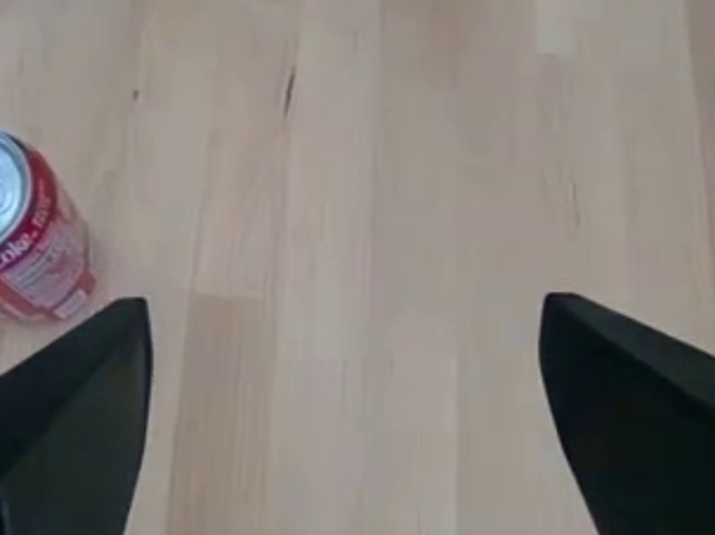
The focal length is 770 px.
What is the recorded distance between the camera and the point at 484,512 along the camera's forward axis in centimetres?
39.1

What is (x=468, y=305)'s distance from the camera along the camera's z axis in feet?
1.372

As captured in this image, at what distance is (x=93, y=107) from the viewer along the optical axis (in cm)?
42.1

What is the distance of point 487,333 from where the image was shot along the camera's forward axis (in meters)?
0.416

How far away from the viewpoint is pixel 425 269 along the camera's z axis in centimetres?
42.1

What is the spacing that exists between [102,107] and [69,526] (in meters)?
0.386

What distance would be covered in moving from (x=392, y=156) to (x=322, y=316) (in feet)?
0.330

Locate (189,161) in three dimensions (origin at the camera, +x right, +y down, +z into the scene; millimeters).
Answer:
(-94, -59, 420)

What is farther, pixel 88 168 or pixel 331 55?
pixel 331 55

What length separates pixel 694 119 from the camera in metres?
0.466

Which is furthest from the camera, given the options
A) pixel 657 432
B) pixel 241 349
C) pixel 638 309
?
pixel 638 309

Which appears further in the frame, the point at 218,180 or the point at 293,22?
the point at 293,22

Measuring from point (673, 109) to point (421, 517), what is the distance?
275 mm

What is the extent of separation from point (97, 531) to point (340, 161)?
0.360m

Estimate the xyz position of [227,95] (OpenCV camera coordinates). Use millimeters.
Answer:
(-75, -99, 434)

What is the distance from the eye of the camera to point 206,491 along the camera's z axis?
1.234ft

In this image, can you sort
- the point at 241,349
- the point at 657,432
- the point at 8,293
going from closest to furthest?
the point at 657,432, the point at 8,293, the point at 241,349

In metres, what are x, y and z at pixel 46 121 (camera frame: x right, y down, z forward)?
(-0.176, -0.083, 0.416)

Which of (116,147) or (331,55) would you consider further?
(331,55)

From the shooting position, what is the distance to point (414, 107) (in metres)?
0.446

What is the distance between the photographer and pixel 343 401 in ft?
1.300

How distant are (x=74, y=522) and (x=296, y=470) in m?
0.318

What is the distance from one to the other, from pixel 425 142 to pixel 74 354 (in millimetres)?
373
